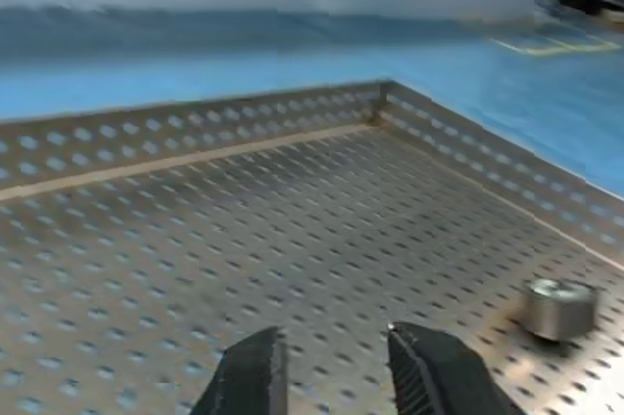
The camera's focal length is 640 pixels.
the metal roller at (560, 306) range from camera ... 30.5 centimeters
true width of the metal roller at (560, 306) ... 3.5 centimeters
